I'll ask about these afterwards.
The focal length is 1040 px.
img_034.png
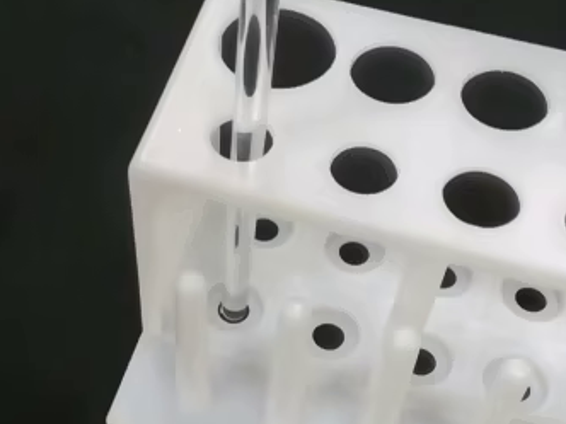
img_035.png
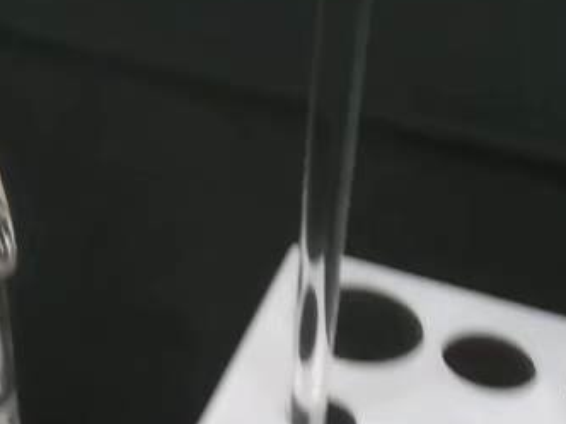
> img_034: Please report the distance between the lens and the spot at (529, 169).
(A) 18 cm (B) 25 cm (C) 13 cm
B
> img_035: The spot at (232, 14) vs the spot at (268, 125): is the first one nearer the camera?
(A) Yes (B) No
B
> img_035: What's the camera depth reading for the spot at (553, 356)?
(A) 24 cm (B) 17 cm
A
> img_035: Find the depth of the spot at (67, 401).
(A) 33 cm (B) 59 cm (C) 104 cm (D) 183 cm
A
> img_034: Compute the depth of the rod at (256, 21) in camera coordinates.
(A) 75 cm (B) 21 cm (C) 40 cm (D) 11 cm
B
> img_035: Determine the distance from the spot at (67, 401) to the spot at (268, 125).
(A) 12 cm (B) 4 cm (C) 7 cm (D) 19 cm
D
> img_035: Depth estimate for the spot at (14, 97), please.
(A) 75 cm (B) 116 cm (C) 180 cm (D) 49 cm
D
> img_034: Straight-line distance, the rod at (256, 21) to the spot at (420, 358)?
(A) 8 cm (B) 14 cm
B
